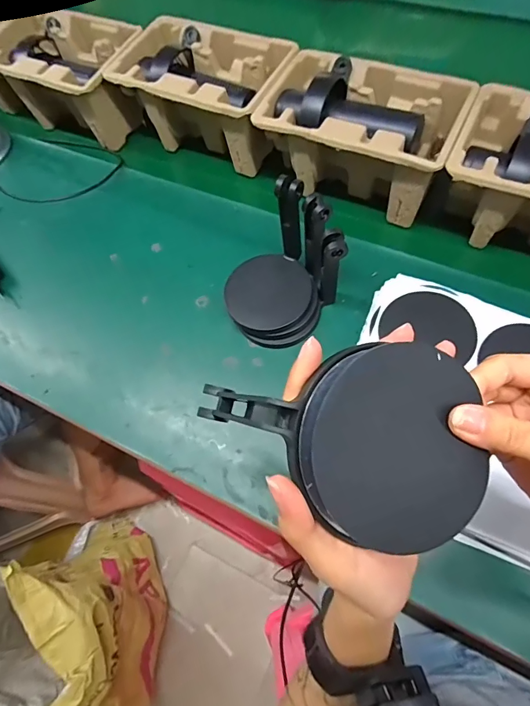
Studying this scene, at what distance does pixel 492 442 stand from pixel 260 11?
99.6 cm

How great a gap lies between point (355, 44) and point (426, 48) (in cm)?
13.7

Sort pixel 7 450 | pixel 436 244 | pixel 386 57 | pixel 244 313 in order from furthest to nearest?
pixel 7 450, pixel 386 57, pixel 436 244, pixel 244 313

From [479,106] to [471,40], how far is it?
45.4 cm

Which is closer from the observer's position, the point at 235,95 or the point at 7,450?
the point at 235,95

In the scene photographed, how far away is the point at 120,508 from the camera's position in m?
1.088

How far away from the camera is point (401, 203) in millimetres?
484

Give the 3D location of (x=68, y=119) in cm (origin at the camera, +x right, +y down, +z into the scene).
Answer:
(-31.1, -37.1, 64.6)

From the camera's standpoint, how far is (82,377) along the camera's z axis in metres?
0.478

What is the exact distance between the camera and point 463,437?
0.196 metres

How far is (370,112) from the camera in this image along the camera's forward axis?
1.549 feet

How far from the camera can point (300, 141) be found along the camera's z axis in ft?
1.573

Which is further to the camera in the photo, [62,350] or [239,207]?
[239,207]

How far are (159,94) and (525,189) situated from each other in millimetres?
435

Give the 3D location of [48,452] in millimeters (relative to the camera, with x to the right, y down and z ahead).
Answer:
(-607, 281, 1144)

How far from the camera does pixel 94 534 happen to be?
42.31 inches

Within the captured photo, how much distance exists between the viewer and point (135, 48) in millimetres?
561

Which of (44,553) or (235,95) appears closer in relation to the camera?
(235,95)

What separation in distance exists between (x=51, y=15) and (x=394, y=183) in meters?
0.579

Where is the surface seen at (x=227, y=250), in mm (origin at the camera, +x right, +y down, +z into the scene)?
(-49, -133, 528)

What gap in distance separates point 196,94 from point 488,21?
578mm

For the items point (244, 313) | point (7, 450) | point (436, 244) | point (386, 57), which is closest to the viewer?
point (244, 313)

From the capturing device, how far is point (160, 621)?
0.897 meters
